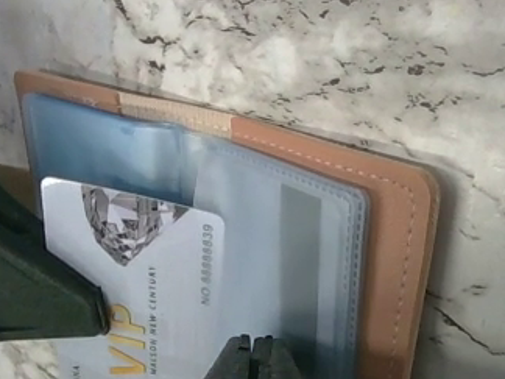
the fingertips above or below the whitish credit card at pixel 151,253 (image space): below
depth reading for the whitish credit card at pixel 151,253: 0.164 metres
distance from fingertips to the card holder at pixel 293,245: 0.030 metres
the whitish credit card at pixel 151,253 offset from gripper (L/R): 0.030 metres left
